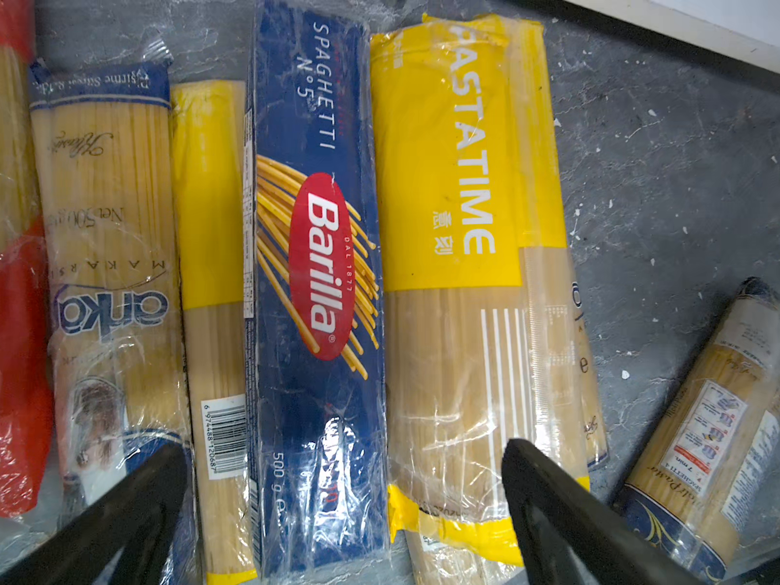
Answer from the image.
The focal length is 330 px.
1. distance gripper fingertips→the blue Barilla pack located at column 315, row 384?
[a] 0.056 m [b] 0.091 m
a
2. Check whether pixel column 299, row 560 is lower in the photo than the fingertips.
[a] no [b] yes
b
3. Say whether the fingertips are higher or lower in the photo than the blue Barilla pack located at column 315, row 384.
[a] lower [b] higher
a
